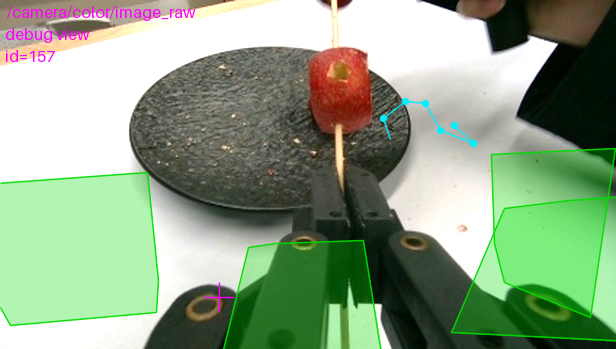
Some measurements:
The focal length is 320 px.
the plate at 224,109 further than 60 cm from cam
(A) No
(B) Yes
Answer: A
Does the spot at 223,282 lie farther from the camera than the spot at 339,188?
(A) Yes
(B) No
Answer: A
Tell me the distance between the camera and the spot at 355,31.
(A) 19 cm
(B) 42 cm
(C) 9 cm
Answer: B
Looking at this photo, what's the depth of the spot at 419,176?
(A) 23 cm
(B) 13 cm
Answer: A
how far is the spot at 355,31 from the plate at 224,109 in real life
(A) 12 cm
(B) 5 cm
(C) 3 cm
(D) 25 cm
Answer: D
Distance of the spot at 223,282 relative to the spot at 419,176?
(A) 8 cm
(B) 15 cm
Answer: B
